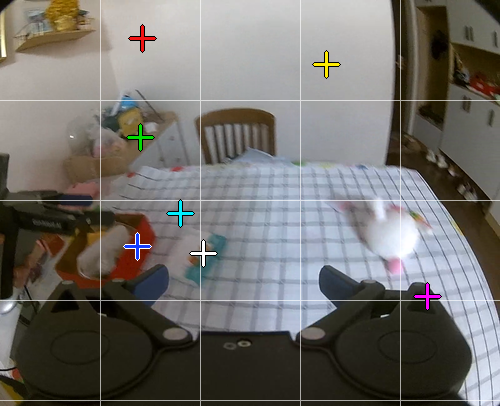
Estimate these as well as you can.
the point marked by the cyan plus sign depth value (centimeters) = 54.8
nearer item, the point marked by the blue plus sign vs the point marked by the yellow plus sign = point marked by the blue plus sign
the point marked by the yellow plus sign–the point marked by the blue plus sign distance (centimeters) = 120.2
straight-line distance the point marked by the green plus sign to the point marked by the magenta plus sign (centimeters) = 118.6
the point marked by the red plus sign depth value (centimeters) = 93.5
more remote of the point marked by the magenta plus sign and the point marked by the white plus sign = point marked by the white plus sign
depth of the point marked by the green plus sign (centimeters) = 101.9
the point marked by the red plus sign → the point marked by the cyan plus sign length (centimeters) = 113.0
